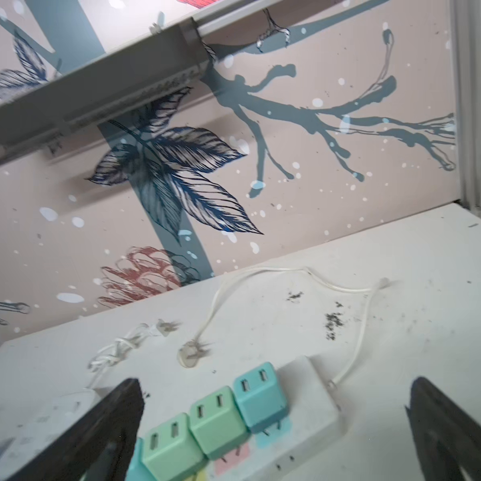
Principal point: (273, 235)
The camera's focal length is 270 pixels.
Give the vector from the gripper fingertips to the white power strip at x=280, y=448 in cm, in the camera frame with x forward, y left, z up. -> (14.4, -0.6, -12.5)
